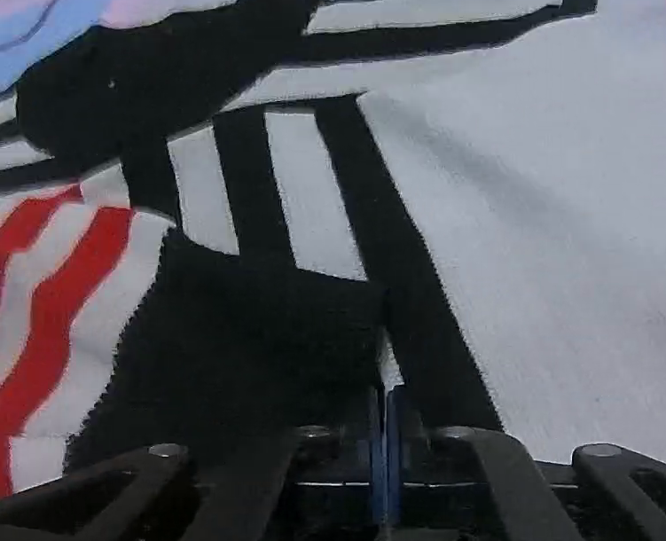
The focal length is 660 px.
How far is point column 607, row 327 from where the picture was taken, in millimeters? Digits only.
154

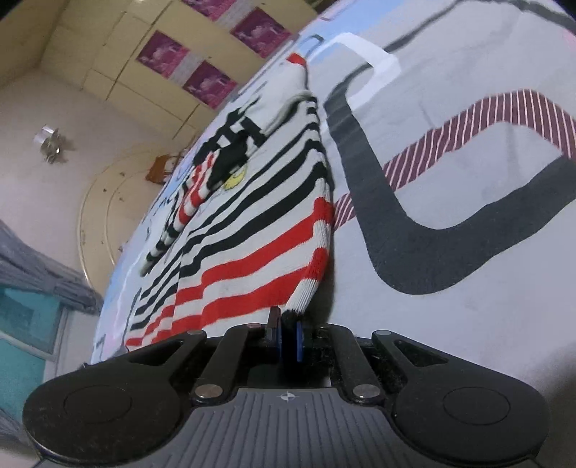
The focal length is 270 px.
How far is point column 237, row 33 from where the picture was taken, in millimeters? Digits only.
1891

